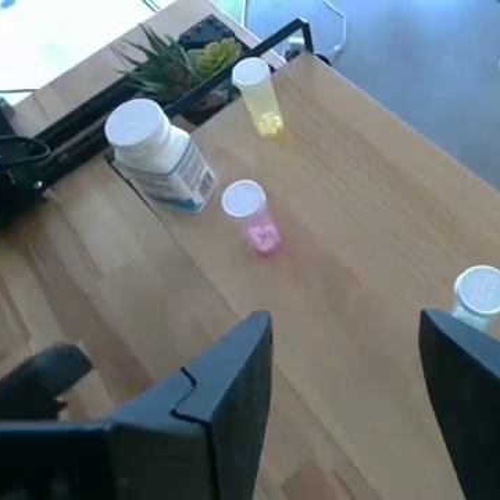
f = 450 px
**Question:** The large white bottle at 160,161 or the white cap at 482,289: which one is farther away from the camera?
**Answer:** large white bottle

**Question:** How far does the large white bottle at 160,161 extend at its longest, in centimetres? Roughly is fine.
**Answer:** 9

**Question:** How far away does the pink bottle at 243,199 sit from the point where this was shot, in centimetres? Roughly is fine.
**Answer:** 27

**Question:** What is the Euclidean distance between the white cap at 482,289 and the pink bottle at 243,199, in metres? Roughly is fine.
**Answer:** 0.14

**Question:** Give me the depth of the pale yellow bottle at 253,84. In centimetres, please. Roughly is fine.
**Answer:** 32

